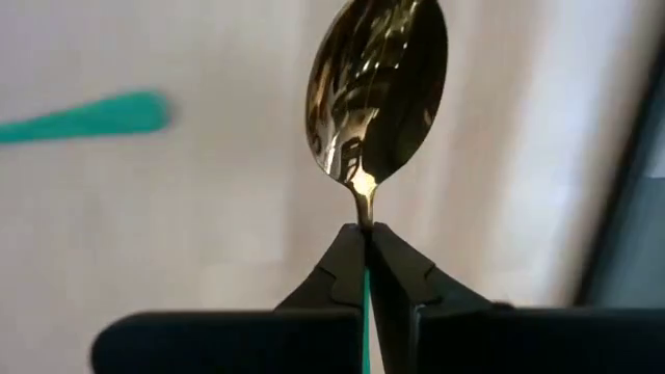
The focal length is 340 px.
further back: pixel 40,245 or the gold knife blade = not in the image
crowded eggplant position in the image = no crowded eggplant visible
pixel of the spoon = 376,94
